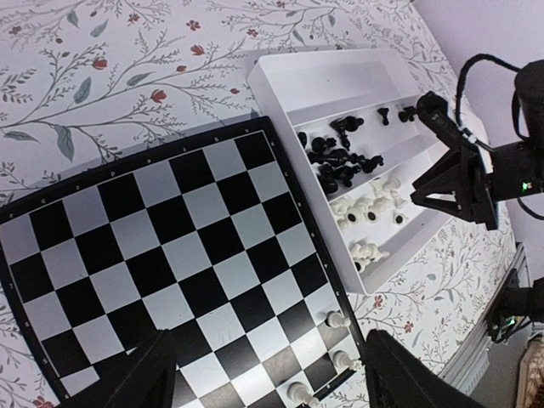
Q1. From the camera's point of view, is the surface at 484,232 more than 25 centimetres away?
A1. Yes.

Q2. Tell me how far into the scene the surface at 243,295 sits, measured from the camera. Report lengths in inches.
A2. 9.1 inches.

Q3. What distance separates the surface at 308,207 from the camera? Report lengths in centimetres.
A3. 27.7 centimetres.

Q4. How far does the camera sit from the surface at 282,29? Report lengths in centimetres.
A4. 33.9 centimetres.

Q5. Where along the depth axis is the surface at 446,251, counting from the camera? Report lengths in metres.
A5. 0.389 metres.

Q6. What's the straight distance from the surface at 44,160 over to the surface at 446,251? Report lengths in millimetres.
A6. 519 millimetres.

